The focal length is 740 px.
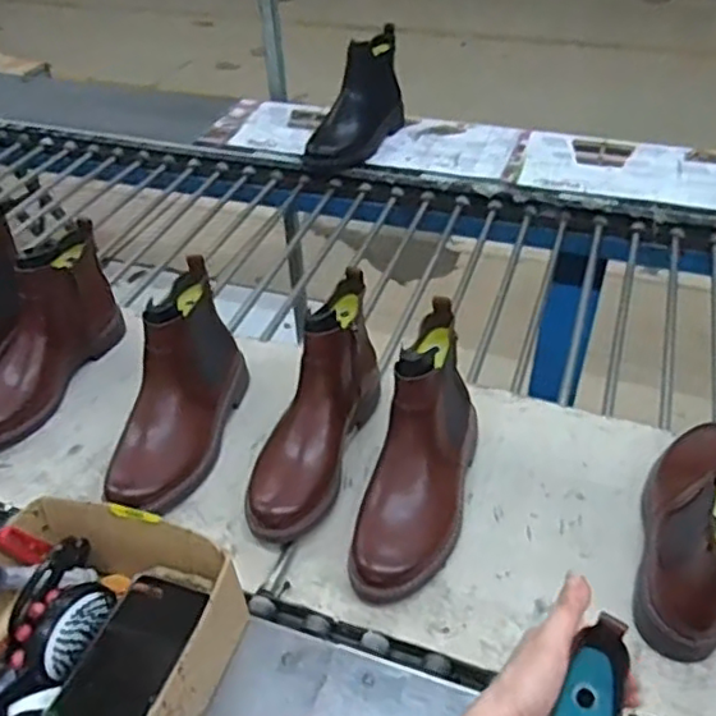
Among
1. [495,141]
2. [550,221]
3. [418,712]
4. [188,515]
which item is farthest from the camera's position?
[495,141]

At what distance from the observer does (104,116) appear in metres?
1.48

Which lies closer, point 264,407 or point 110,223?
point 264,407

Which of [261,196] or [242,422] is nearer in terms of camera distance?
[242,422]

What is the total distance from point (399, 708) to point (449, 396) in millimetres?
292

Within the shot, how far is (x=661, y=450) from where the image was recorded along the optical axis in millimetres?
801

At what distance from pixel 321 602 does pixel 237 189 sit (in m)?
0.87

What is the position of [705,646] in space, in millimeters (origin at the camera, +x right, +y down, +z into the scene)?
(292, 242, 619)

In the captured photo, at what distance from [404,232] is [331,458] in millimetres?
596

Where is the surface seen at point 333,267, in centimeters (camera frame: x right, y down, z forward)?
(-4.4, -16.1, 131.4)

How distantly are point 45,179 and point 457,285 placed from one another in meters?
0.85

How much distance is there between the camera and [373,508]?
27.80 inches

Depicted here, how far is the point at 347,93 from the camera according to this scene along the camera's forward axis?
1279 mm

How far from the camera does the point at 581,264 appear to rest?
1.16 m

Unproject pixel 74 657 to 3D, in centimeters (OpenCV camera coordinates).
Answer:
(-22.3, 23.6, 58.0)

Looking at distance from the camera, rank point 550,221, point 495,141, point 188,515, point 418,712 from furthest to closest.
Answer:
1. point 495,141
2. point 550,221
3. point 188,515
4. point 418,712

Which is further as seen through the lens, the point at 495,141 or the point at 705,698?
the point at 495,141

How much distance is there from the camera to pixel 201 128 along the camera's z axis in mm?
1418

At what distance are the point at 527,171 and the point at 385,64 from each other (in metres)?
0.32

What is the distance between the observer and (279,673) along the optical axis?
619mm

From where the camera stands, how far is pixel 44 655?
564 mm

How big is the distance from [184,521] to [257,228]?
728 millimetres

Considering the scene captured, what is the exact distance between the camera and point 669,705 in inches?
24.44
